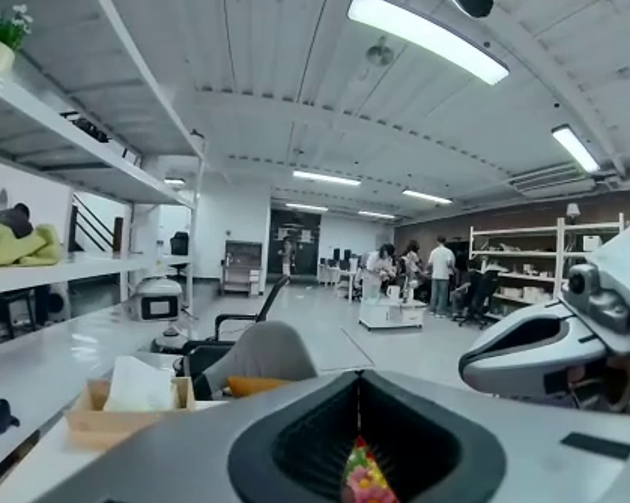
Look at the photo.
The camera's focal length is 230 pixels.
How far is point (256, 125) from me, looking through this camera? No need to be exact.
10ft

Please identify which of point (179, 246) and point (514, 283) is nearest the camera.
point (514, 283)

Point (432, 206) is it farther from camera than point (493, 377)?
yep

